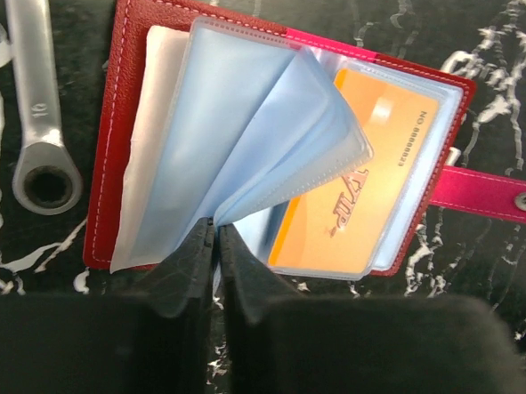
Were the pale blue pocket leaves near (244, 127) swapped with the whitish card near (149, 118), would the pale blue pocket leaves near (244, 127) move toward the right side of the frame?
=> no
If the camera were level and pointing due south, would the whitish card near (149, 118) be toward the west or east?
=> east
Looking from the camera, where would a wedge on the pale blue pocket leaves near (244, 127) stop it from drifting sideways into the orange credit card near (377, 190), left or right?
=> right
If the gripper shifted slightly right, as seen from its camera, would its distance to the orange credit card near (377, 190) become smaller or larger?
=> smaller
